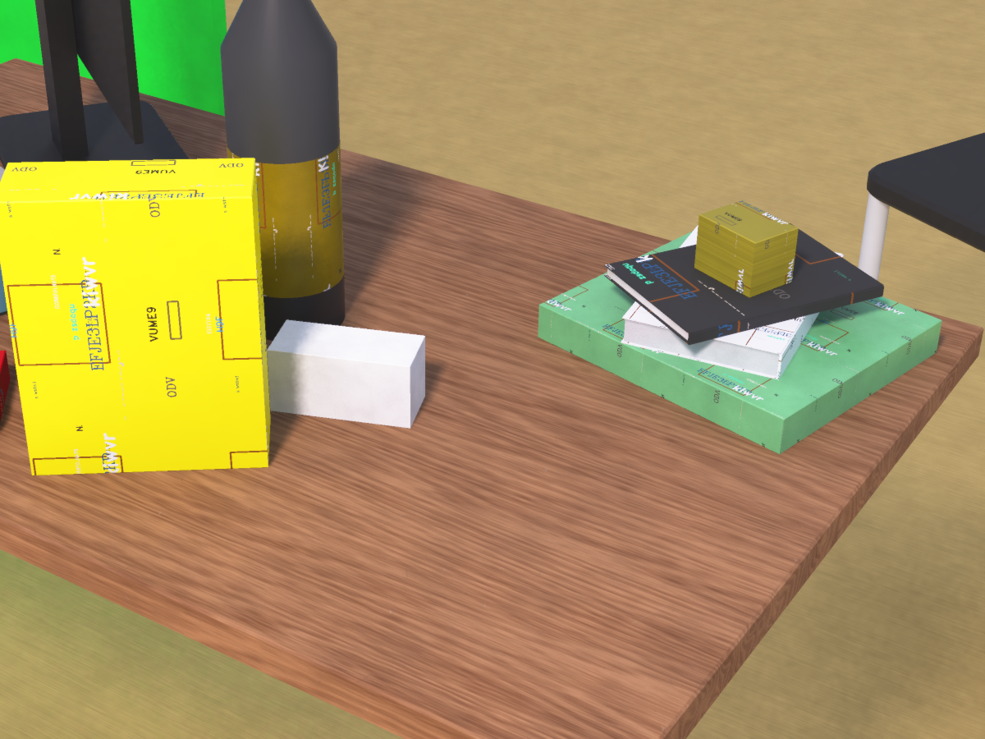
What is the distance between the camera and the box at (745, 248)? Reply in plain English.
Estimated at 4.1 feet.
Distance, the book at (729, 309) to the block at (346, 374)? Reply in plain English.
The distance is about 1.0 feet.
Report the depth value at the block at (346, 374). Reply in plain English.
Maybe 4.0 feet.
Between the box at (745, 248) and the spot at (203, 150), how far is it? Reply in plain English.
Straight line: 2.1 feet.
